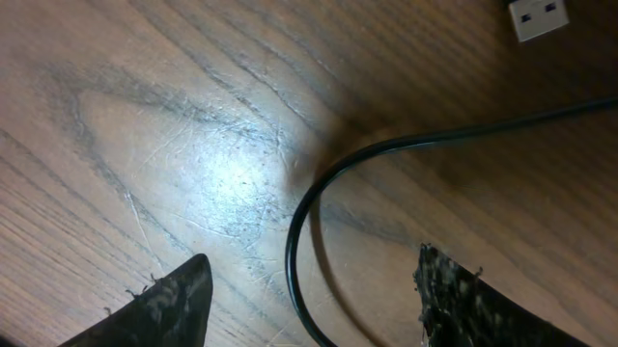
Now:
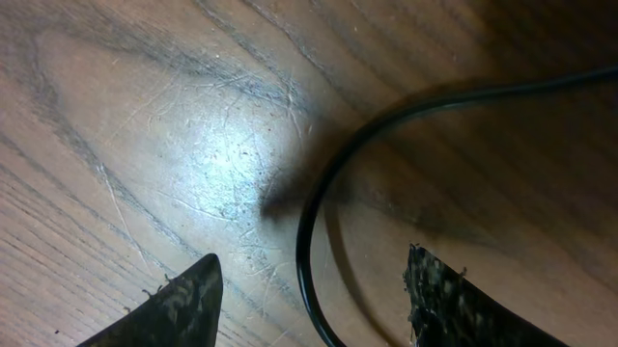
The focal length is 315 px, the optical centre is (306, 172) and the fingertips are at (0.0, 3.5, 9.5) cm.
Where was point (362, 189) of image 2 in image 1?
[339, 210]
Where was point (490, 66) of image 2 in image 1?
[436, 116]
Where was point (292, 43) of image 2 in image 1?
[279, 98]
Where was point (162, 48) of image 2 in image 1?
[177, 102]
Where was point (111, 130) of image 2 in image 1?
[136, 165]
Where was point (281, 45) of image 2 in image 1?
[270, 99]
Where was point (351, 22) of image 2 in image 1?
[325, 82]
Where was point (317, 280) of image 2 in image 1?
[306, 286]
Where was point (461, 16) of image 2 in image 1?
[409, 78]
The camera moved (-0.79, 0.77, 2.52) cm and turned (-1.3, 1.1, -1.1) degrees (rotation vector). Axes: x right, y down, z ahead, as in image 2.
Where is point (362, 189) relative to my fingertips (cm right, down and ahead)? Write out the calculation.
In image 1: (339, 210)
Lens distortion: small
With the camera's turn undone = (339, 210) rotated by (1.3, -1.1, 1.1) degrees = (332, 203)
Shift in x = 332 - 362 = -30 px
Pixels from centre = 332 - 306 = 26 px
Depth = (focal length * move right - pixels from centre * move ahead) / shift = (315 * (-0.79) - 26 * 2.52) / (-30) = (-248.85 - 65.52) / (-30) = -314.37 / (-30) = 10.5 cm
Right of the camera = (x - centre x) * depth / focal length = (362 - 306) * 10.5 / 315 = 1.9 cm
Down from the camera = (y - centre y) * depth / focal length = (189 - 172) * 10.5 / 315 = 0.6 cm
Offset = (right, down, depth) - fingertips = (1.9, 0.6, 10.5) - (0.0, 3.5, 9.5) = (1.9, -2.9, 1.0) cm
Is that point where the fingertips would close? no
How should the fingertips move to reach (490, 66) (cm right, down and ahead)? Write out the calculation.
In image 1: (436, 116)
Lens distortion: small
With the camera's turn undone = (436, 116) rotated by (1.3, -1.1, 1.1) degrees = (431, 112)
Shift in x = 431 - 490 = -59 px
Pixels from centre = 431 - 306 = 125 px
Depth = (focal length * move right - pixels from centre * move ahead) / shift = (315 * (-0.79) - 125 * 2.52) / (-59) = (-248.85 - 315) / (-59) = -563.85 / (-59) = 9.6 cm
Right of the camera = (x - centre x) * depth / focal length = (490 - 306) * 9.6 / 315 = 5.6 cm
Down from the camera = (y - centre y) * depth / focal length = (66 - 172) * 9.6 / 315 = -3.2 cm
Offset = (right, down, depth) - fingertips = (5.6, -3.2, 9.6) - (0.0, 3.5, 9.5) = (5.6, -6.7, 0.1) cm
Is that point where the fingertips would close? no
